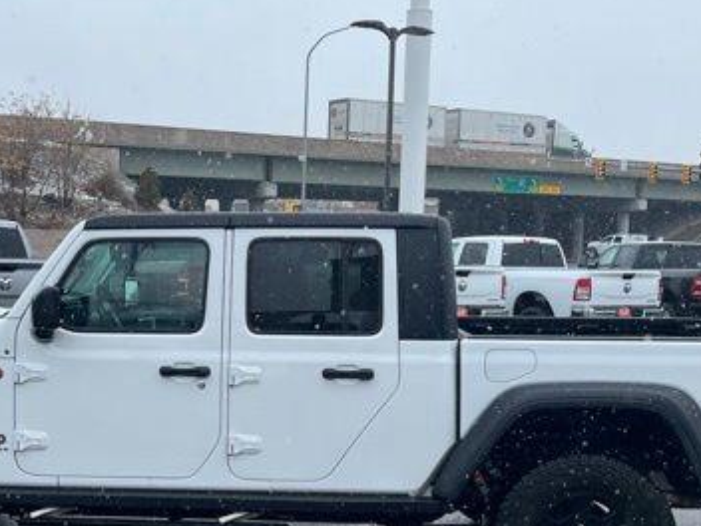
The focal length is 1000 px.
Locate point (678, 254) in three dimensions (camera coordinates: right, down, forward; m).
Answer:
(6.40, -0.16, 20.30)

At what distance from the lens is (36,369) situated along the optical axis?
4641 millimetres

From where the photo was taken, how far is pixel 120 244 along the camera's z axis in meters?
4.79

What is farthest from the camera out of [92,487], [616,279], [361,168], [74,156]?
[361,168]

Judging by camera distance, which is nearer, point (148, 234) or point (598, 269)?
point (148, 234)

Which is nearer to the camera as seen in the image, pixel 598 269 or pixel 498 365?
pixel 498 365

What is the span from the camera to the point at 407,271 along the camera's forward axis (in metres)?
4.81

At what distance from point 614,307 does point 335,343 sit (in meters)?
13.6

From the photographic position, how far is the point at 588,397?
15.2 feet

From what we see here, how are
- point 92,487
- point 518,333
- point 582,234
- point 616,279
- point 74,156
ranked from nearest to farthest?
point 92,487 < point 518,333 < point 616,279 < point 74,156 < point 582,234

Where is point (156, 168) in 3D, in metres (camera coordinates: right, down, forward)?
(-9.41, -4.59, 48.21)

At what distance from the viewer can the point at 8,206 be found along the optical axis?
35125 mm

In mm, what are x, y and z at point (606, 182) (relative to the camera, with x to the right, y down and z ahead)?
(15626, -4912, 63350)

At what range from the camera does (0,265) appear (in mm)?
11396

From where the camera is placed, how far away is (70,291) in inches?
187

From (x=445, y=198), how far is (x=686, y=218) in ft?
64.1

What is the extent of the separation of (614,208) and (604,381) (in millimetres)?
66695

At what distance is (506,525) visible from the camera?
4.71 metres

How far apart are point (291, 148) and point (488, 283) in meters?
34.8

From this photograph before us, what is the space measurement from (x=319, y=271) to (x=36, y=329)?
137 centimetres

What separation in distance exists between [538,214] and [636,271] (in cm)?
5703

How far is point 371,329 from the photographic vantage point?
15.6 feet
